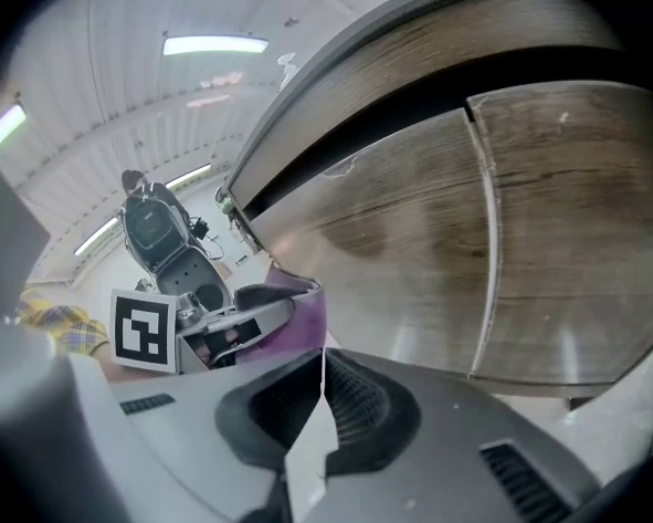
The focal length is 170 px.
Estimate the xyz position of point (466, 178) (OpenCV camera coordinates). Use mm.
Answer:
(117, -70, 109)

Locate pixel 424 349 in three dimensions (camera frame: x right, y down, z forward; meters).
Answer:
(0.200, 0.178, 0.287)

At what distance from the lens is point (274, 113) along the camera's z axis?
0.15m

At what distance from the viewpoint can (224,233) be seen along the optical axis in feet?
14.66

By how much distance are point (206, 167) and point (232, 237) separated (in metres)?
2.10

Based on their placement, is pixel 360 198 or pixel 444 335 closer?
pixel 360 198

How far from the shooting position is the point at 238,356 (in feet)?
0.52

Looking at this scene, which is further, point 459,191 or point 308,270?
point 308,270

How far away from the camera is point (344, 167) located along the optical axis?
0.541 ft

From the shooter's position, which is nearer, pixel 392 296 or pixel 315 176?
pixel 315 176

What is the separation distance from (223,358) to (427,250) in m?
0.25

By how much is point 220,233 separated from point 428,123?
5.38 meters

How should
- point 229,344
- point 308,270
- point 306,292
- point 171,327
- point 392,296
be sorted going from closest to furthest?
point 171,327 < point 229,344 < point 306,292 < point 392,296 < point 308,270

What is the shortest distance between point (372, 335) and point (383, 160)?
0.34m

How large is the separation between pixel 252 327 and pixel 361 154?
0.676 ft

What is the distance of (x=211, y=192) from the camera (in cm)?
404.7

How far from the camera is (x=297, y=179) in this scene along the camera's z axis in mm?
208

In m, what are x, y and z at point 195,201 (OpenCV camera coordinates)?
(-3.611, -1.673, 3.772)

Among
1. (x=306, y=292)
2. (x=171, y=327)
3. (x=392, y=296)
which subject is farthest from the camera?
(x=392, y=296)

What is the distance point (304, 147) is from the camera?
169 millimetres

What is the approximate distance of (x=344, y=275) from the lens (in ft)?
0.92

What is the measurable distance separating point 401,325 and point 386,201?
22.4 cm

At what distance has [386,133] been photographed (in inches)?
4.87
